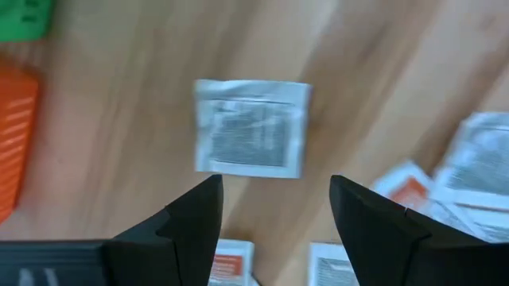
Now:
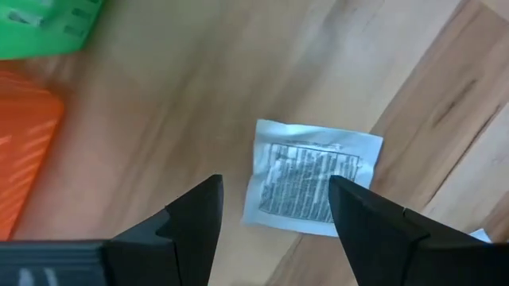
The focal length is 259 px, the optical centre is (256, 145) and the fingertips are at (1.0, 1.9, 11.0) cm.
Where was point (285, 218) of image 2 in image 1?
[234, 165]
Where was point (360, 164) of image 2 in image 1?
[293, 109]
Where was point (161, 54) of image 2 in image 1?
[112, 32]
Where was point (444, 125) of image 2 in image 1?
[369, 62]
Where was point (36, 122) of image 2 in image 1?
[14, 98]
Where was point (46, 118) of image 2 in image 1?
[23, 95]
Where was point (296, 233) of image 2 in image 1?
[246, 177]
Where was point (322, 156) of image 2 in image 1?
[257, 106]
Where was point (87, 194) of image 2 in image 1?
[71, 158]
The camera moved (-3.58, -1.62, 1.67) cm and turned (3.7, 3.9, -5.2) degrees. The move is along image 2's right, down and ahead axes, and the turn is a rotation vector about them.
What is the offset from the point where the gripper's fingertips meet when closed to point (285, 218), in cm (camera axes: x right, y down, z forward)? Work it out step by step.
Same point in image 1: (234, 165)
Lens distortion: small
Corrected for the turn = (234, 165) rotated by (-3.7, -3.9, 5.2) degrees = (213, 179)
Parallax in x = 213 - 285 = -72 px
Pixels from centre = 213 - 256 = -43 px
Depth = (focal length * move right - pixels from centre * move ahead) / parallax = (259 * (-3.58) - (-43) * 1.67) / (-72) = (-927.22 - (-71.81)) / (-72) = -855.41 / (-72) = 11.9 cm
Right of the camera = (x - centre x) * depth / focal length = (285 - 256) * 11.9 / 259 = 1.3 cm
Down from the camera = (y - centre y) * depth / focal length = (218 - 145) * 11.9 / 259 = 3.4 cm
From the fingertips = (right, down, depth) - fingertips = (1.3, 3.4, 11.9) - (1.0, 1.9, 11.0) = (0.3, 1.5, 0.9) cm
Between the fingers? maybe
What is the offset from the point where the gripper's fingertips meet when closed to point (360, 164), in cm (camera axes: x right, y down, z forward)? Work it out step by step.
Same point in image 1: (293, 109)
Lens distortion: small
Corrected for the turn = (293, 109) rotated by (-3.7, -3.9, 5.2) degrees = (277, 129)
Parallax in x = 277 - 360 = -83 px
Pixels from centre = 277 - 256 = 21 px
Depth = (focal length * move right - pixels from centre * move ahead) / parallax = (259 * (-3.58) - 21 * 1.67) / (-83) = (-927.22 - 35.07) / (-83) = -962.29 / (-83) = 11.6 cm
Right of the camera = (x - centre x) * depth / focal length = (360 - 256) * 11.6 / 259 = 4.7 cm
Down from the camera = (y - centre y) * depth / focal length = (164 - 145) * 11.6 / 259 = 0.9 cm
From the fingertips = (right, down, depth) - fingertips = (4.7, 0.9, 11.6) - (1.0, 1.9, 11.0) = (3.7, -1.0, 0.6) cm
Between the fingers? maybe
